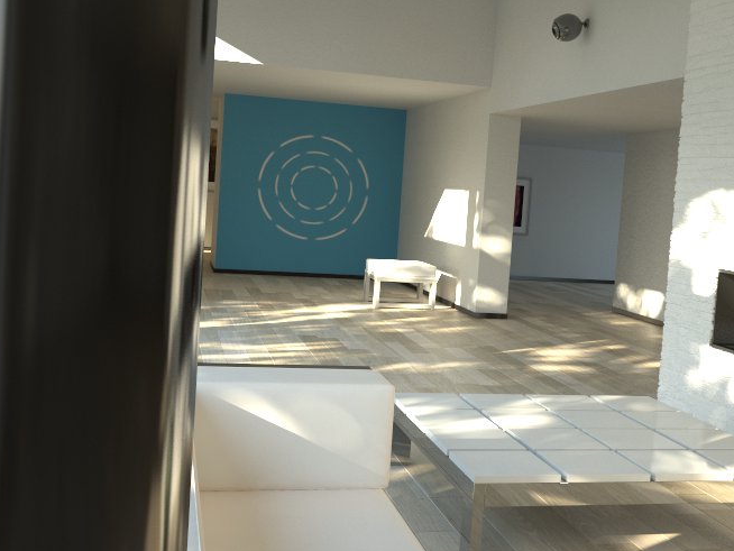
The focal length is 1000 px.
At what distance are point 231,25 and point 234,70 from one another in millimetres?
796

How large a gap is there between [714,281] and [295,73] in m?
5.40

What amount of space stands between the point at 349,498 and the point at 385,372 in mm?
3842

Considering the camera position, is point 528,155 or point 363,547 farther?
point 528,155

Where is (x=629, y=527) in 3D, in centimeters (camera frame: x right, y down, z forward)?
(96, 92, 359)

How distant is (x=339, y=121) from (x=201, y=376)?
10133 mm

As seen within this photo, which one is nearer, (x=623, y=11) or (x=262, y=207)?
(x=623, y=11)

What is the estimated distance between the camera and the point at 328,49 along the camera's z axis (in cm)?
898

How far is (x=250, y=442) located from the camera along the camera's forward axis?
8.48 feet

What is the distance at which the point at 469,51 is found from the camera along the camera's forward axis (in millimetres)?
9231

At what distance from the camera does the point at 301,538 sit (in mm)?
2275

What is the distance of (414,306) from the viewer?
9.90 meters

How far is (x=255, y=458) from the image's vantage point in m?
2.59

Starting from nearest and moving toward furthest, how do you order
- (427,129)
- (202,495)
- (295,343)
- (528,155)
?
(202,495) < (295,343) < (427,129) < (528,155)

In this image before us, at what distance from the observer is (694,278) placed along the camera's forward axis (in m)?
5.22

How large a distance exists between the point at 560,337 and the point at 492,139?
2.06 meters

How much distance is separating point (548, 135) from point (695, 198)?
6.66m

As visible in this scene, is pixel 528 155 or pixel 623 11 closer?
pixel 623 11

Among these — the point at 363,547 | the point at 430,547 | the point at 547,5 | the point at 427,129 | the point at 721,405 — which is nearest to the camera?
the point at 363,547

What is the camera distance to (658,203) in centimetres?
992

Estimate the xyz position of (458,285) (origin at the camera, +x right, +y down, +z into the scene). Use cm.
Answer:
(93, 10, 1007)

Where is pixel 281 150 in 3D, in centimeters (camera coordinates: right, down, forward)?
(-106, -155, 1241)

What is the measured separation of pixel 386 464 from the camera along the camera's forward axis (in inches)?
105
